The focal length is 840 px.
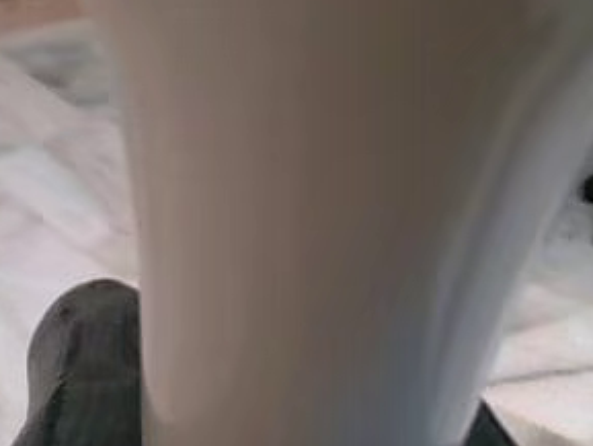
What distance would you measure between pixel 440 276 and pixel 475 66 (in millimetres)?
14

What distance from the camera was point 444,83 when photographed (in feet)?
0.18

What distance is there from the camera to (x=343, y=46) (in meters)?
0.05

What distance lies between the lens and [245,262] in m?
0.06

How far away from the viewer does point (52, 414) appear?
2.58 inches

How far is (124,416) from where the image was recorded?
0.208ft

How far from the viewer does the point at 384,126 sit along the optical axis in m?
0.06

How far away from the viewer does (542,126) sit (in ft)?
0.19

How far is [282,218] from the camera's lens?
0.06m

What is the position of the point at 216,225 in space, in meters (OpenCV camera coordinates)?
(-0.006, 0.000, 0.059)

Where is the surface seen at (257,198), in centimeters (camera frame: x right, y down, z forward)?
(-0.3, -0.2, 5.7)

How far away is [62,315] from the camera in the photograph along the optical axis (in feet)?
0.30

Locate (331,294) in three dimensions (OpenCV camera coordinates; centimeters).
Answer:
(0.2, 0.5, 5.7)

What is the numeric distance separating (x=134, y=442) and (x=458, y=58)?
0.115 ft
